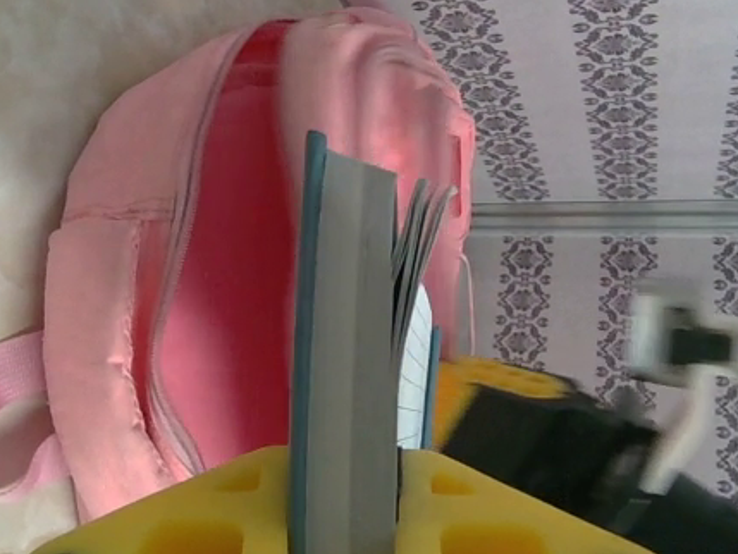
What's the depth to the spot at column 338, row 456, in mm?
73 millimetres
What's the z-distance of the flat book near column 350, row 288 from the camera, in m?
0.079 metres
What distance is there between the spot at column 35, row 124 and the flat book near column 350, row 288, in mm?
251 millimetres
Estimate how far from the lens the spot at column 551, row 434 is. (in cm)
27.7 centimetres
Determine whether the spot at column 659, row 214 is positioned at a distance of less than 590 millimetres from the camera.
No
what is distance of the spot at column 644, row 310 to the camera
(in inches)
10.2 inches
